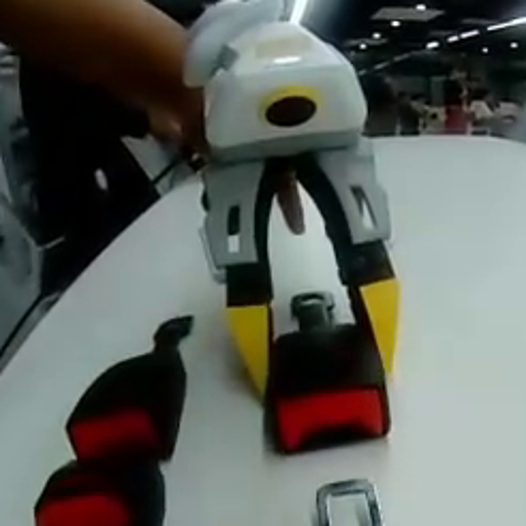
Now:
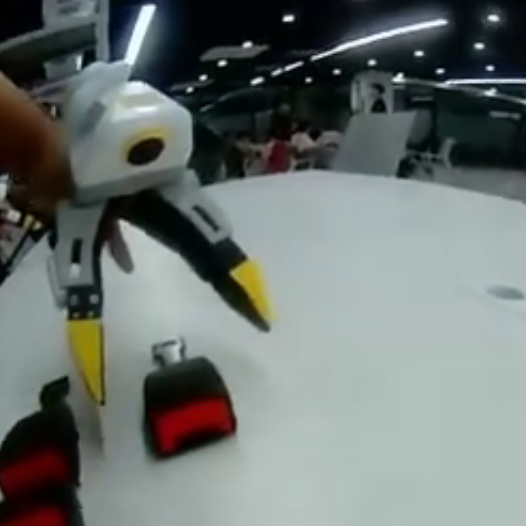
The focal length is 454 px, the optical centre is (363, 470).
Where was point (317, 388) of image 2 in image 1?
[492, 385]
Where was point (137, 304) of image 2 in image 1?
[289, 248]
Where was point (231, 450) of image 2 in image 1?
[377, 448]
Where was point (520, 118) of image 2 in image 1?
out of view
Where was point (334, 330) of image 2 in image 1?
[517, 313]
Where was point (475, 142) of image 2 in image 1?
out of view
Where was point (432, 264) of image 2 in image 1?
out of view
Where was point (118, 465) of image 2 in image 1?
[224, 441]
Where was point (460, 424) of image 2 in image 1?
out of view
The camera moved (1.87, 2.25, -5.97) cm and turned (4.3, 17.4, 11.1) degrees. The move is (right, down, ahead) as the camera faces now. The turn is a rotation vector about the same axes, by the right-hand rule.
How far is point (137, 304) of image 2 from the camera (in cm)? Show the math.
Match in image 1: (289, 248)
Lens distortion: too large to triangulate
Depth by eye: about 45.4 cm
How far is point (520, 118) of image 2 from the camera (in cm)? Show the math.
Match in image 1: out of view, so can't triangulate
Depth by eye: about 400.3 cm
